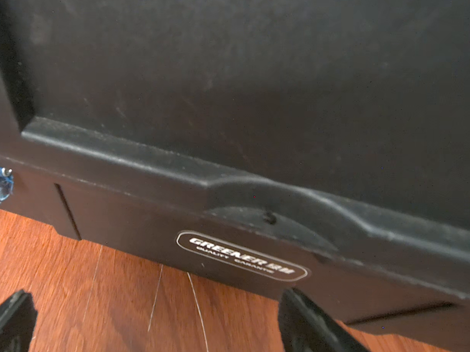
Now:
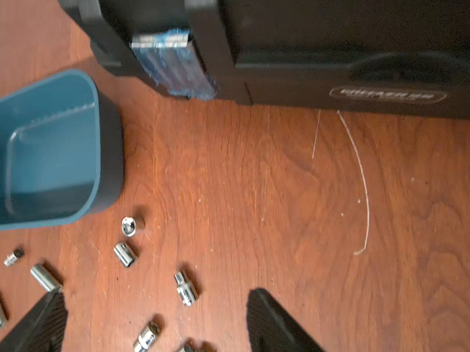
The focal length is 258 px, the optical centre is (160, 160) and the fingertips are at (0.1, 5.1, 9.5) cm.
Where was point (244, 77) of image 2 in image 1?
[49, 171]
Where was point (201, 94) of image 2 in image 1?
out of view
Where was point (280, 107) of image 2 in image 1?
[117, 250]
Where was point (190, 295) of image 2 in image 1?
out of view
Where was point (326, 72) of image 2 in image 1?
[171, 186]
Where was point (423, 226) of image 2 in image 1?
out of view
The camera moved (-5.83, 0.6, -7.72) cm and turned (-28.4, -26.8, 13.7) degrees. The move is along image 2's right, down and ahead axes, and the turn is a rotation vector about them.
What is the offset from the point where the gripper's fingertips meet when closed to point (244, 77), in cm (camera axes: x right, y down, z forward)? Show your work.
In image 1: (49, 171)
Lens distortion: small
Corrected for the turn = (49, 171) rotated by (28.4, 26.8, -13.7) degrees = (163, 51)
Disparity in x = 163 - 244 = -81 px
Pixels from centre = 163 - 160 = 3 px
Depth = (focal length * move right - pixels from centre * move ahead) / disparity = (258 * (-5.83) - 3 * (-7.72)) / (-81) = (-1504.14 - (-23.16)) / (-81) = -1480.98 / (-81) = 18.3 cm
Right of the camera ~ 5.9 cm
Down from the camera ~ -5.5 cm
Offset = (right, down, depth) - fingertips = (5.9, -5.5, 18.3) - (0.1, 5.1, 9.5) = (5.8, -10.6, 8.8) cm
Between the fingers? no
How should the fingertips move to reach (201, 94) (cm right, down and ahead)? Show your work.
In image 1: out of view, so can't triangulate
Estimated depth ~ 22.0 cm
Right of the camera ~ 3.5 cm
Down from the camera ~ -5.2 cm
Offset = (right, down, depth) - fingertips = (3.5, -5.2, 22.0) - (0.1, 5.1, 9.5) = (3.4, -10.3, 12.5) cm
Between the fingers? no
